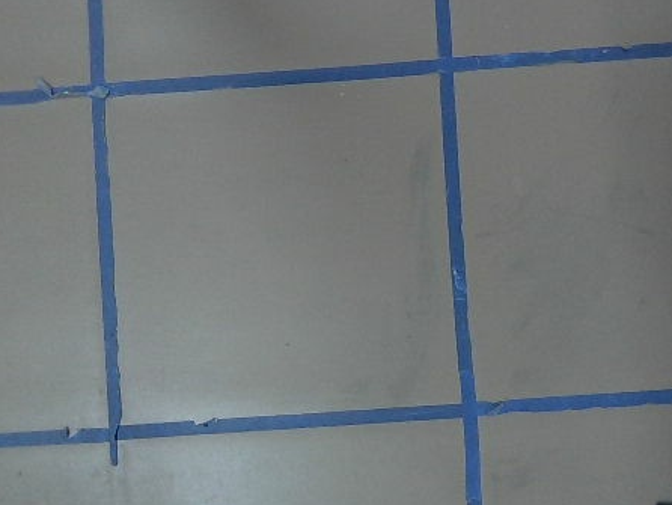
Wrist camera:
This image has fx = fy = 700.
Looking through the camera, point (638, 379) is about 469 millimetres away.
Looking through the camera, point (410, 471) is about 481 millimetres away.
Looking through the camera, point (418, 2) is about 488 millimetres away.
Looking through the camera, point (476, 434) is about 477 millimetres away.
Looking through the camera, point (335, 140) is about 490 millimetres away.
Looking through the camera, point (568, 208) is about 476 millimetres away.
